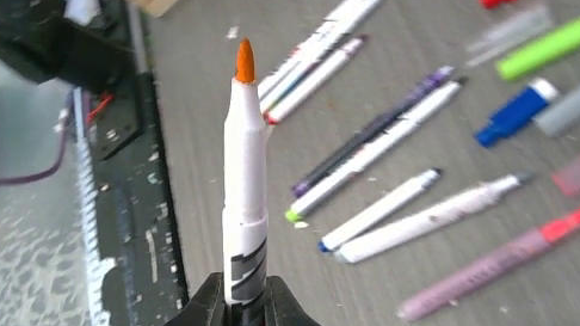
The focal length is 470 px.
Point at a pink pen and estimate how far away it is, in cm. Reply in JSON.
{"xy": [538, 240], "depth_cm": 21.6}
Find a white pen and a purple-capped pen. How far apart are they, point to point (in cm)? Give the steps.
White pen: pixel (408, 190), depth ≈ 26.4 cm
Purple-capped pen: pixel (440, 74), depth ≈ 26.4 cm
Gap across the image ≈ 6.8 cm
Depth gap = 26.4 - 26.4 = 0.0 cm
Straight-line distance = √(gap across the image² + depth gap²) = √(6.8² + 0.0²) = 6.8 cm
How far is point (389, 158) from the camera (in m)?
0.283
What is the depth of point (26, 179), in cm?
58.6
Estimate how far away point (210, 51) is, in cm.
41.5
